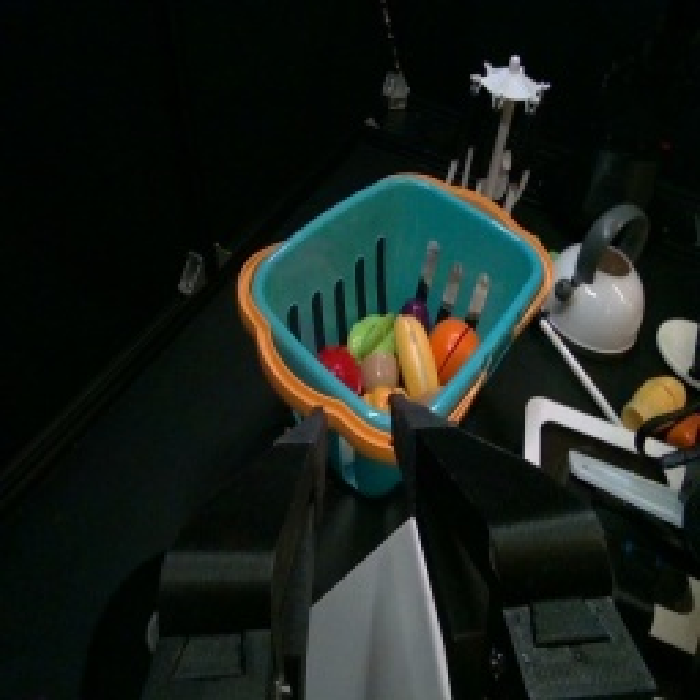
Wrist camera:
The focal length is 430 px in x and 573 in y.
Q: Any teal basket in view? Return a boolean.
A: True
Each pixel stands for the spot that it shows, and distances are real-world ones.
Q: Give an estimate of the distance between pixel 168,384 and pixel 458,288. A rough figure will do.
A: 30 cm
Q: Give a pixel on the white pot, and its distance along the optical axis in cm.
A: 594,285, 46 cm
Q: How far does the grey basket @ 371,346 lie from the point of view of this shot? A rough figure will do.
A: I can't spot any grey basket.
